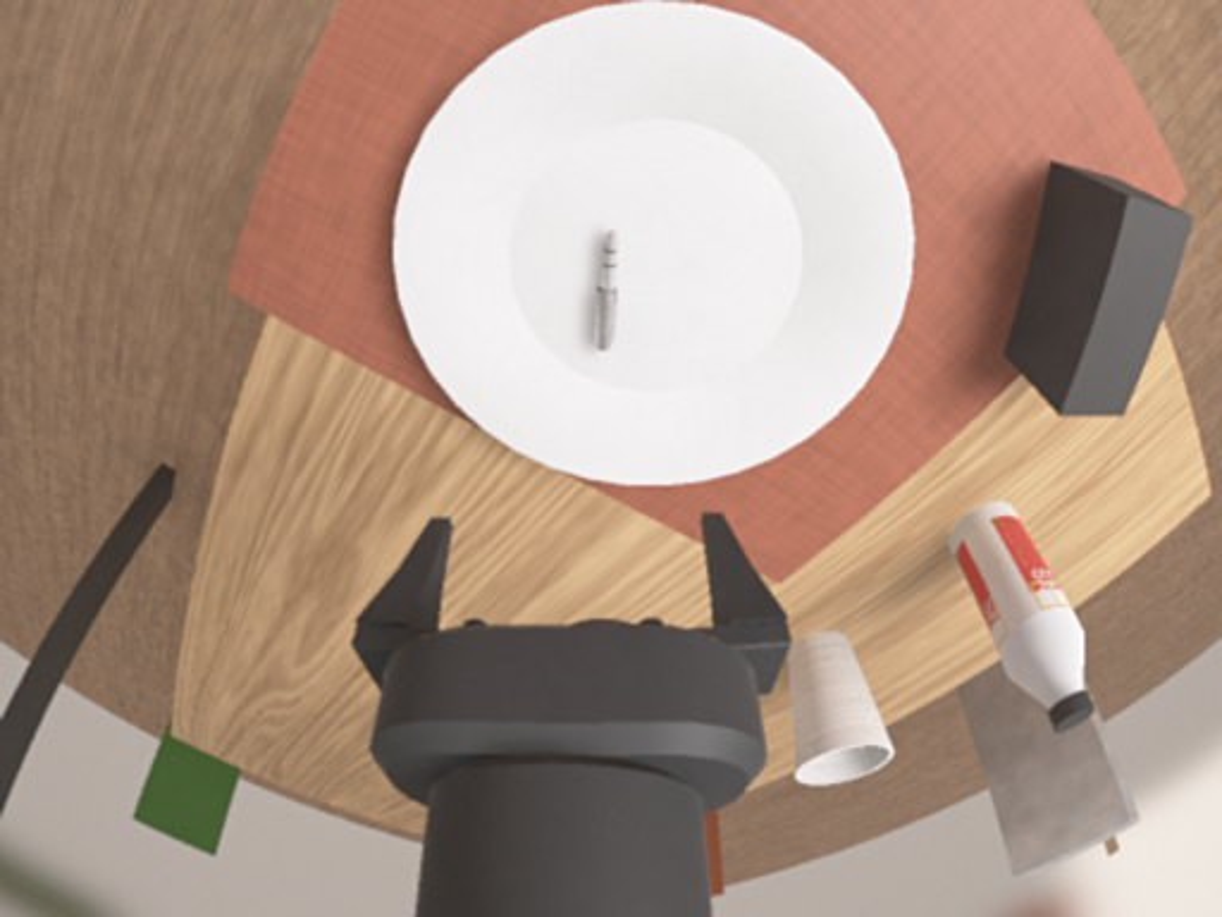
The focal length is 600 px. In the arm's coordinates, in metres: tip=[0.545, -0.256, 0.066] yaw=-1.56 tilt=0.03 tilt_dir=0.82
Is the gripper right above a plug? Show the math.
Plug: pixel (607, 294)
Where the gripper would land: (593, 289)
Error right in the image ~ 0.008 m
Error up in the image ~ 0.002 m
Image right, in the arm's axes = (cos(yaw), sin(yaw)) = (cos(-1.56), sin(-1.56)) = (0.011, -1.000)
Image up, in the arm's axes = (-sin(yaw), cos(yaw)) = (1.000, 0.011)
Move = error right * image right + error up * image up = 0.008 * (0.011, -1.000) + 0.002 * (1.000, 0.011) = (0.002, -0.008) m
New position = tip + move = (0.545, -0.256) + (0.002, -0.008) = (0.547, -0.264) m
Length of the move = sqrt(0.002**2 + (-0.008)**2) = 0.008 m
Lined up (within 0.02 m)? 0.008 < 0.02, so yes
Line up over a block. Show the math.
Block: pixel (1094, 290)
Where the gripper would land: (593, 289)
Error right in the image ~ 0.243 m
Error up in the image ~ 0.038 m
Image right, in the arm's axes = (cos(yaw), sin(yaw)) = (cos(-1.56), sin(-1.56)) = (0.011, -1.000)
Image up, in the arm's axes = (-sin(yaw), cos(yaw)) = (1.000, 0.011)
Move = error right * image right + error up * image up = 0.243 * (0.011, -1.000) + 0.038 * (1.000, 0.011) = (0.041, -0.243) m
New position = tip + move = (0.545, -0.256) + (0.041, -0.243) = (0.586, -0.499) m
Length of the move = sqrt(0.041**2 + (-0.243)**2) = 0.246 m
Lined up before the move (within 0.02 m)? 0.246 >= 0.02, so no
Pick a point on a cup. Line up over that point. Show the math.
Cup: pixel (834, 712)
Where the gripper would land: (593, 289)
Error right in the image ~ 0.174 m
Error up in the image ~ -0.292 m
Image right, in the arm's axes = (cos(yaw), sin(yaw)) = (cos(-1.56), sin(-1.56)) = (0.011, -1.000)
Image up, in the arm's axes = (-sin(yaw), cos(yaw)) = (1.000, 0.011)
Move = error right * image right + error up * image up = 0.174 * (0.011, -1.000) + (-0.292) * (1.000, 0.011) = (-0.290, -0.177) m
New position = tip + move = (0.545, -0.256) + (-0.290, -0.177) = (0.255, -0.433) m
Length of the move = sqrt((-0.290)**2 + (-0.177)**2) = 0.340 m
Lined up before the move (within 0.02 m)? 0.340 >= 0.02, so no
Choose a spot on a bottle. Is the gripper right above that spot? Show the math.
Bottle: pixel (1025, 610)
Where the gripper would land: (593, 289)
Error right in the image ~ 0.271 m
Error up in the image ~ -0.161 m
Image right, in the arm's axes = (cos(yaw), sin(yaw)) = (cos(-1.56), sin(-1.56)) = (0.011, -1.000)
Image up, in the arm's axes = (-sin(yaw), cos(yaw)) = (1.000, 0.011)
Move = error right * image right + error up * image up = 0.271 * (0.011, -1.000) + (-0.161) * (1.000, 0.011) = (-0.158, -0.273) m
New position = tip + move = (0.545, -0.256) + (-0.158, -0.273) = (0.387, -0.529) m
Length of the move = sqrt((-0.158)**2 + (-0.273)**2) = 0.315 m
Lined up (within 0.02 m)? 0.315 >= 0.02, so no
